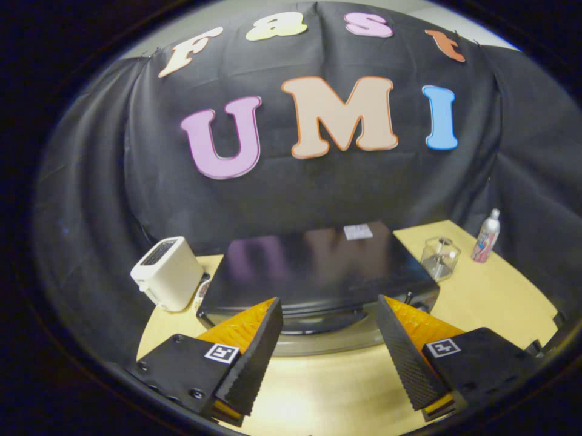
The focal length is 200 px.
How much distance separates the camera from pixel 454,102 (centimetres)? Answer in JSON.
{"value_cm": 43.4}

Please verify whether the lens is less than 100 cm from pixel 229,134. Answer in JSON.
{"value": true}

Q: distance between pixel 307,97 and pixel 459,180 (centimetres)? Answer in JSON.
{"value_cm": 69.5}

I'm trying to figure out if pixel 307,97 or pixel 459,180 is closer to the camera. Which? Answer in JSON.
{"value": "pixel 307,97"}

